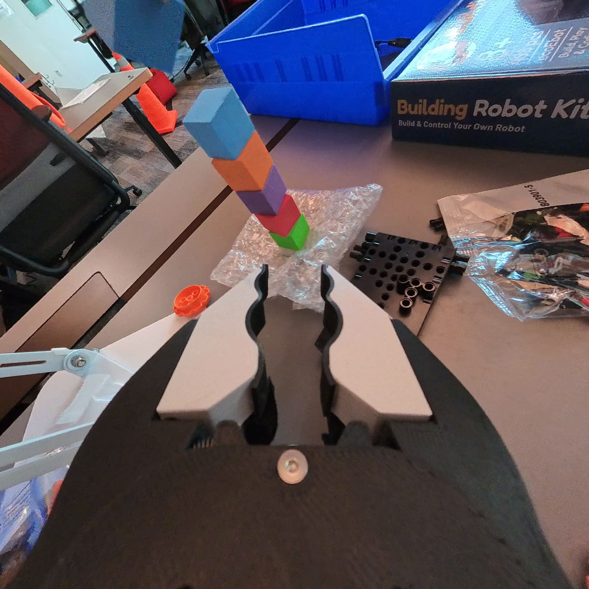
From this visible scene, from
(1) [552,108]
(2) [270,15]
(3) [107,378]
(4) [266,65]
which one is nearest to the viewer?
(1) [552,108]

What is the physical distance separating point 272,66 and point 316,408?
40.4 cm

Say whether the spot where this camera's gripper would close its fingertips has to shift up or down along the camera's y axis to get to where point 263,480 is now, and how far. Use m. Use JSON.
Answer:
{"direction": "down", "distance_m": 0.051}

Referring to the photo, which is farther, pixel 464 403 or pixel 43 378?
pixel 43 378

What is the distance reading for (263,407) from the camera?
0.177 m

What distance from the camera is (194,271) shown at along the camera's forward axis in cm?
29.0

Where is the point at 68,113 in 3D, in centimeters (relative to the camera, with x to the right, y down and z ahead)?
(-120.9, -97.0, 132.0)

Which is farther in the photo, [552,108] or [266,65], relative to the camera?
[266,65]

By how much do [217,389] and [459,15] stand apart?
40.2 centimetres

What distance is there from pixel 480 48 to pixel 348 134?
13.7 centimetres

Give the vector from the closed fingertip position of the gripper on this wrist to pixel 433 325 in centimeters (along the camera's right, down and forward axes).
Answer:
(9.7, 3.7, 2.2)

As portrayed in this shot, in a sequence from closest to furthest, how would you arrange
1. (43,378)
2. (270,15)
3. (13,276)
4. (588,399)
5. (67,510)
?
(67,510) → (588,399) → (43,378) → (270,15) → (13,276)

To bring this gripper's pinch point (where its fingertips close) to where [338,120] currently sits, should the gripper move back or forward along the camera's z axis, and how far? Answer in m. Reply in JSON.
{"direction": "forward", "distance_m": 0.176}

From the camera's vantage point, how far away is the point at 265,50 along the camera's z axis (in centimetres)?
30.3

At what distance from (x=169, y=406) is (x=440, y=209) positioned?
23.7 cm

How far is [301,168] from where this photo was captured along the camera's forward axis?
0.315 metres

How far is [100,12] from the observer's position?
0.308ft

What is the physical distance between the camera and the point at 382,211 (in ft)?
0.778

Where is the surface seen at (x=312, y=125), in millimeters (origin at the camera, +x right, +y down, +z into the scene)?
(25, -242, 353)

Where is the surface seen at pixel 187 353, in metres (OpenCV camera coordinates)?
(-0.034, 0.019, 0.079)

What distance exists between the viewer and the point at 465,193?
0.690ft

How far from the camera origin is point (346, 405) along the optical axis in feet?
0.223

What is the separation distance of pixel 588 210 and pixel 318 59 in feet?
0.933

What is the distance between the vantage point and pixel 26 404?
0.287m

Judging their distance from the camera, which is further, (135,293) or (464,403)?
(135,293)

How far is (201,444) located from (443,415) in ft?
0.201

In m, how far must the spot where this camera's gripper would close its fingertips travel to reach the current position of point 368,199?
0.110
